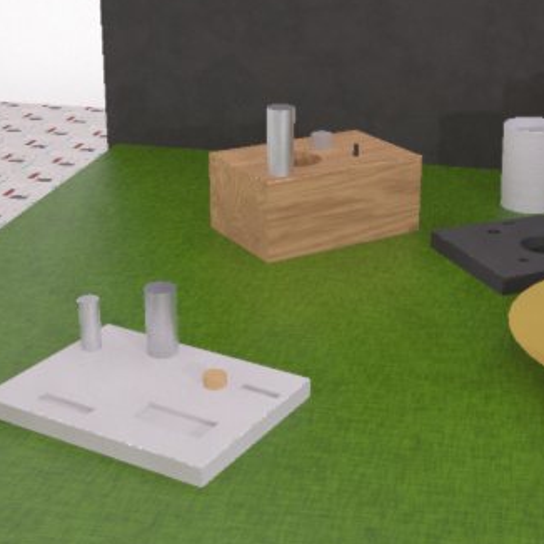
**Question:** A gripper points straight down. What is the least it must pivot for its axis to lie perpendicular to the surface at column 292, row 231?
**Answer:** approx. 90°

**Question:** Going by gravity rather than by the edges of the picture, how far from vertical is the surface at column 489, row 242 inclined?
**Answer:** approx. 89°

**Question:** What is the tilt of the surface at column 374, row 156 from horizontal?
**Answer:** approx. 1°

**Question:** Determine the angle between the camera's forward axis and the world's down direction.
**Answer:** approx. 68°

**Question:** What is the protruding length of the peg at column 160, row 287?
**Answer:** approx. 2 inches

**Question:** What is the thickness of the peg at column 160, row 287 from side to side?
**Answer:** approx. 1 inch

